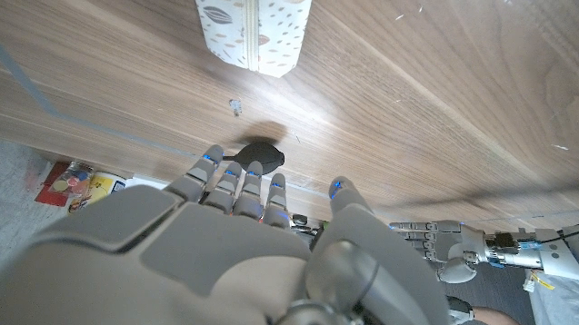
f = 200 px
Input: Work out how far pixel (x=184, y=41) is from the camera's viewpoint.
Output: From the viewpoint of this photo, pixel (x=184, y=41) is 198 mm away.
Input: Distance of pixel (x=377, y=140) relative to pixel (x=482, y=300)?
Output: distance from pixel (x=482, y=300) to pixel (x=377, y=140) is roughly 2051 mm
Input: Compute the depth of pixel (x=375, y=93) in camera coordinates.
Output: The range from the camera to pixel (x=375, y=93) is 229 mm.
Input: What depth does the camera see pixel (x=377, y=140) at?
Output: Measured from the camera, pixel (x=377, y=140) is 306 mm away.
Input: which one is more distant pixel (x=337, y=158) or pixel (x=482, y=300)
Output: In this photo, of pixel (x=337, y=158) and pixel (x=482, y=300), the more distant one is pixel (x=482, y=300).
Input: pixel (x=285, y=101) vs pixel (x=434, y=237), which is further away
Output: Of pixel (x=285, y=101) and pixel (x=434, y=237), the camera is farther from pixel (x=434, y=237).
